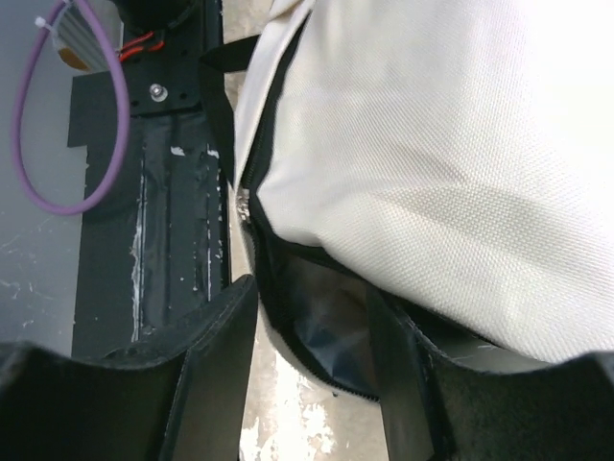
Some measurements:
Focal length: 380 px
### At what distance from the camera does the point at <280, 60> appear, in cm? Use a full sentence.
Relative to the camera, the point at <280, 60> sits at a depth of 18.9 centimetres.

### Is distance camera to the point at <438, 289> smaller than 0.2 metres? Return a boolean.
true

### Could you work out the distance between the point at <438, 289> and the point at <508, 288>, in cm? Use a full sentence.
As the crow flies, the point at <438, 289> to the point at <508, 288> is 1.6 centimetres.

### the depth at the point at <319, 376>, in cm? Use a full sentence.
The range from the camera to the point at <319, 376> is 15.7 centimetres.

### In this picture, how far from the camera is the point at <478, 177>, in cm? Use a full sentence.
The depth of the point at <478, 177> is 9.9 centimetres.

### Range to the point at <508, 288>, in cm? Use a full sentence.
The range from the camera to the point at <508, 288> is 8.8 centimetres.

